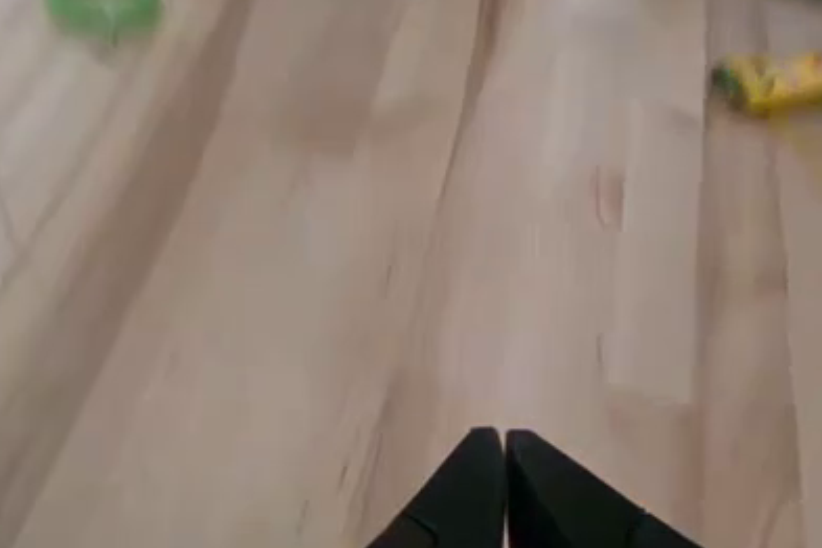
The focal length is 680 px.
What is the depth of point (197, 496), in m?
0.247
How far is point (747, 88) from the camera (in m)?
0.392
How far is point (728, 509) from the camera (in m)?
0.284
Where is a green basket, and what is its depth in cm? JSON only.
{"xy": [105, 3], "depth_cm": 34.3}
